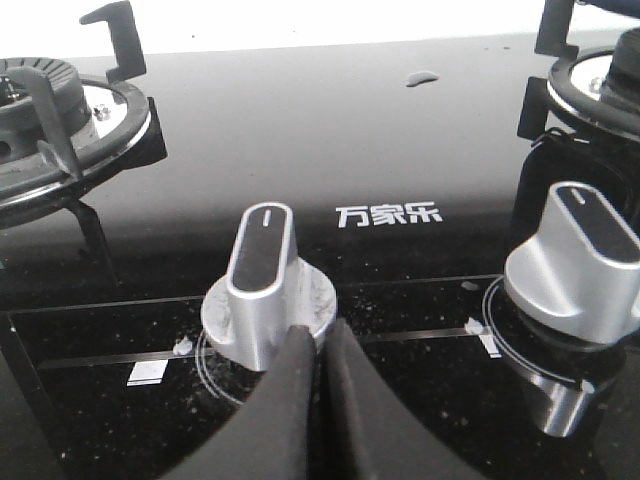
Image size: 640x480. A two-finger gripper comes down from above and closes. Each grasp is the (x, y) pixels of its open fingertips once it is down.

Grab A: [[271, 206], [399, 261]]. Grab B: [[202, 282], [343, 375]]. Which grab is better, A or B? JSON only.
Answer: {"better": "B", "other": "misses"}

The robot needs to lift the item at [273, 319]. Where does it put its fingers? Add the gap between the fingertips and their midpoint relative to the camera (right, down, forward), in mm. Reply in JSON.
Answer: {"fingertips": [[179, 378], [340, 272]], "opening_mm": 65, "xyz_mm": [-17, 33, 162]}

